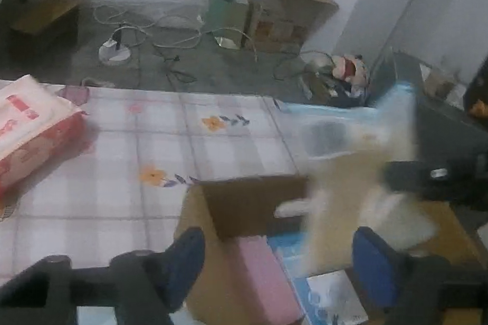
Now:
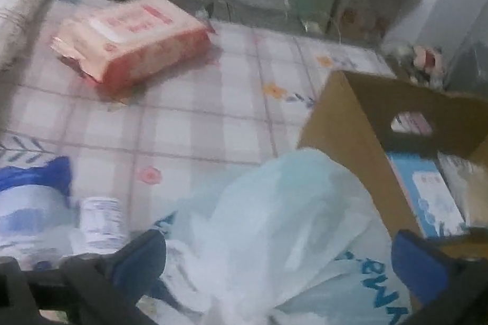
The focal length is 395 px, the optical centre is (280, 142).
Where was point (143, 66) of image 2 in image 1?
[12, 175]
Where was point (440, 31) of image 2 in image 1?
[360, 37]
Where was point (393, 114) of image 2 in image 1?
[274, 205]
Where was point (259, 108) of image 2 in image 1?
[135, 202]
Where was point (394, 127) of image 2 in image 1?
[277, 214]
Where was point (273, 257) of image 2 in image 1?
out of view
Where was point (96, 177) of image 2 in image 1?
out of view
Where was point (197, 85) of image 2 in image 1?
[70, 183]
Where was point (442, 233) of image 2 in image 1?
out of view
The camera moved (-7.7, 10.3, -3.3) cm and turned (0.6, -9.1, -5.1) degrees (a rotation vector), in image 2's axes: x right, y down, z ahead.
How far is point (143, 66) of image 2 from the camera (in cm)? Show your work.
In image 1: (12, 175)
Lens distortion: too large to triangulate
Depth: about 43.1 cm
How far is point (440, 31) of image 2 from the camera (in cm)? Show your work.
In image 1: (360, 37)
Lens distortion: too large to triangulate
Depth: about 163.0 cm
